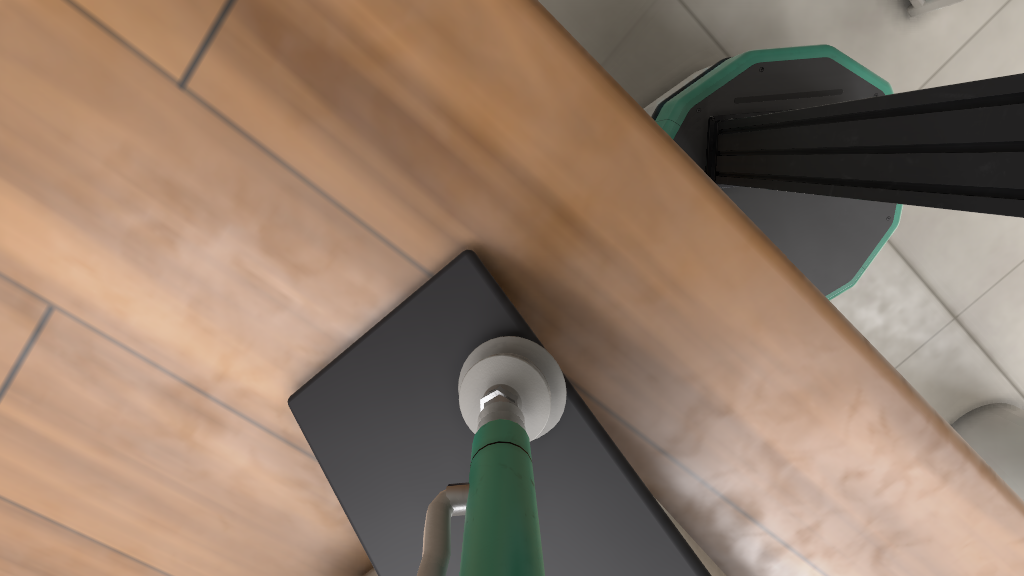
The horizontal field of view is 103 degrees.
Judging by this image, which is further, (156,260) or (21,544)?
(21,544)

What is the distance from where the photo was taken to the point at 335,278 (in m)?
0.191

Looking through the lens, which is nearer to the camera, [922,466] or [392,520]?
[392,520]

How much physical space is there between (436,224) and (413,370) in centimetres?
6.6

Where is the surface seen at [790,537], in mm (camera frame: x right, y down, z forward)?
(172, 154, 256)

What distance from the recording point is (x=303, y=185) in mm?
178

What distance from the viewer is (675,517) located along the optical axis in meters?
0.246

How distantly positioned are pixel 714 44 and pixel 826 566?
1039 millimetres

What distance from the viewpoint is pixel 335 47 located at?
0.163 meters

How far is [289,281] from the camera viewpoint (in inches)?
7.51

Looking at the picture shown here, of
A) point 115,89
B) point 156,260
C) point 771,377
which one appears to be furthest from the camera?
point 771,377

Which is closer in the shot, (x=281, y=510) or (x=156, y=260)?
(x=156, y=260)

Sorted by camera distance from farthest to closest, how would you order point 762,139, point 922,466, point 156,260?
1. point 762,139
2. point 922,466
3. point 156,260

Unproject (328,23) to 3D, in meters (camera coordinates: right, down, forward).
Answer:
(-0.071, -0.103, 0.161)

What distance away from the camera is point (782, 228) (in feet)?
2.724

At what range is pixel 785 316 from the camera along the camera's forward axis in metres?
0.210

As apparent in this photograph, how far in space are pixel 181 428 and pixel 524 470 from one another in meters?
0.202

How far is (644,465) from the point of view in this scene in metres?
0.233

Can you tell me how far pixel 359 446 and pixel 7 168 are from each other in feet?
0.607

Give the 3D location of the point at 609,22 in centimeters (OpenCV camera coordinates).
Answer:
(21.8, -59.4, 92.4)

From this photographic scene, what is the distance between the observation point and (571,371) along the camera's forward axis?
0.698 ft

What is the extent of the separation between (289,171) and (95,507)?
217 mm

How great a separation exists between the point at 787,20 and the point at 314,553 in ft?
4.183
